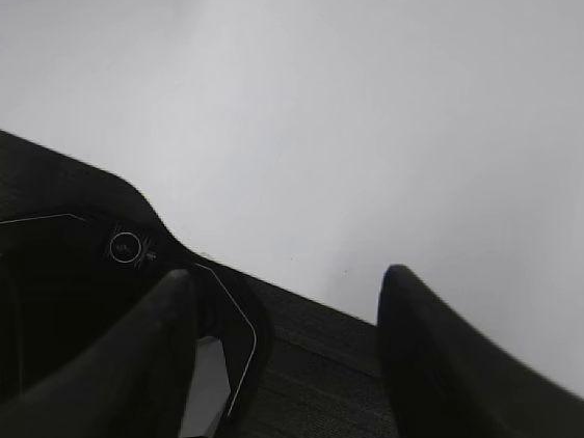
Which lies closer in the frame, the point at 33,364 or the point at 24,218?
the point at 33,364

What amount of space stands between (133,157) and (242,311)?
0.629 metres

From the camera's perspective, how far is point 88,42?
28.4 cm

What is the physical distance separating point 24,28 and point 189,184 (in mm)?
128

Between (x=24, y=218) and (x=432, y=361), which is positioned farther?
(x=24, y=218)

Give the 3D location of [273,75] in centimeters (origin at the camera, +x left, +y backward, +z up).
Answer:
(1.0, -28.1, 8.0)

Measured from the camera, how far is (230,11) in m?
0.282

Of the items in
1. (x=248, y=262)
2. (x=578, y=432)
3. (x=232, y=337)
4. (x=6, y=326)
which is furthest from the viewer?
(x=232, y=337)

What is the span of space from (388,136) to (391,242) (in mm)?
58

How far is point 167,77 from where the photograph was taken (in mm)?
282

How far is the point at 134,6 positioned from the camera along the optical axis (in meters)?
0.283

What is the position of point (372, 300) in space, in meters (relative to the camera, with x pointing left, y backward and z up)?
(-0.044, -0.278, -0.044)

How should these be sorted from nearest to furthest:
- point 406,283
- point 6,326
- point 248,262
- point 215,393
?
point 406,283 → point 248,262 → point 6,326 → point 215,393

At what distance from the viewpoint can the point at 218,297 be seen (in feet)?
2.864

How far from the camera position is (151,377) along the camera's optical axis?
8.7cm

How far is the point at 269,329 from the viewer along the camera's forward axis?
959 mm

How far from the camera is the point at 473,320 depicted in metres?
0.277

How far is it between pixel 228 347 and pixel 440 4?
694 millimetres

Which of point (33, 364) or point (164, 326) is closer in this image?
point (164, 326)

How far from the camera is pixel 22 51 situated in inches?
11.20

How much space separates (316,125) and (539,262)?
0.464 ft

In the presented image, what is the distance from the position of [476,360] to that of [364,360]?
3.059 feet

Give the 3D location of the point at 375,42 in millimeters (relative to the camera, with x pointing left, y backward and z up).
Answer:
(-46, -280, 98)
